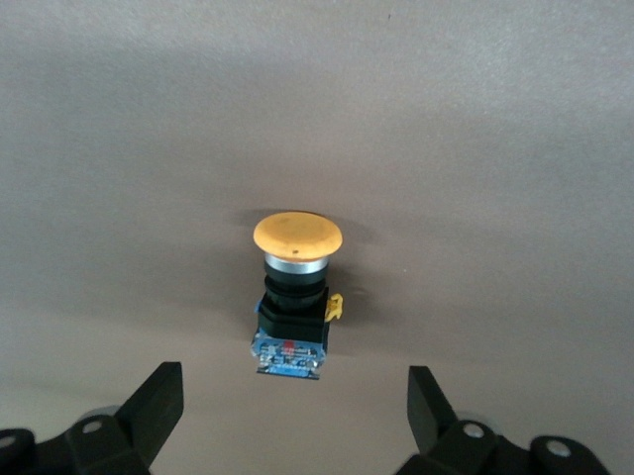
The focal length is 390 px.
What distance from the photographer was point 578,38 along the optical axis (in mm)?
147

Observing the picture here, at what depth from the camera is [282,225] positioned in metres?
0.170

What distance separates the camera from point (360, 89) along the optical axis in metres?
0.161

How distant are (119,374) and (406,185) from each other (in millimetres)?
207

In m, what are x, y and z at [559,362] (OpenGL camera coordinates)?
(0.130, -0.066, -0.206)

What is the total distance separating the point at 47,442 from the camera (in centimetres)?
10.5

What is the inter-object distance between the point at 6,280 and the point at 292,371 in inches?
6.80

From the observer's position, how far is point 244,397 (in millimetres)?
236

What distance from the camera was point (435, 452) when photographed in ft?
0.301

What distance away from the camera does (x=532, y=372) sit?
21.0 cm

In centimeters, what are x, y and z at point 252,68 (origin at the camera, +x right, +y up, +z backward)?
(-2.9, 7.3, -16.1)

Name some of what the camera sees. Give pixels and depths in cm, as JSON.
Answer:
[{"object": "button", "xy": [296, 298], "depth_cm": 17.2}]

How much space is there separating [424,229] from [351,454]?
0.528 ft

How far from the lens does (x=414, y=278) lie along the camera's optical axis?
0.194 metres

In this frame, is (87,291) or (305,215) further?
(87,291)

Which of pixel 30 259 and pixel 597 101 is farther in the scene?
pixel 30 259

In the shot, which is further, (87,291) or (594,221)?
(87,291)

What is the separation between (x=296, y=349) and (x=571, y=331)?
14.3cm
